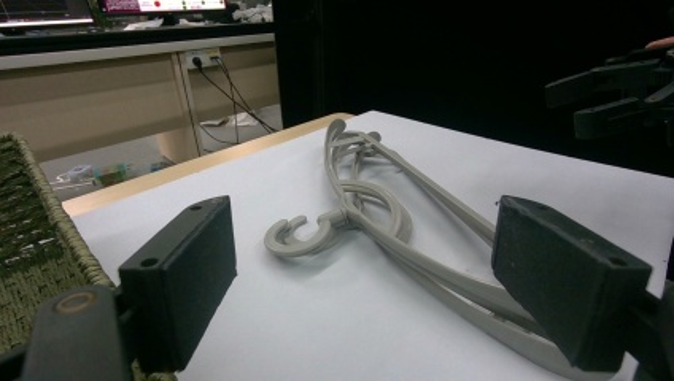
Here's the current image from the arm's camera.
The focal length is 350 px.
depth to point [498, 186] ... 445 mm
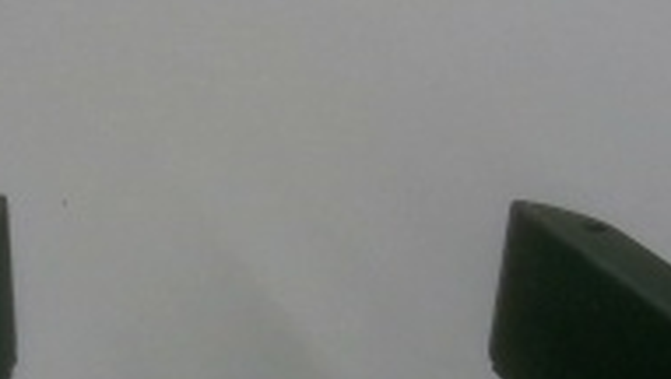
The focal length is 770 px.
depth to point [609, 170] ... 253 mm
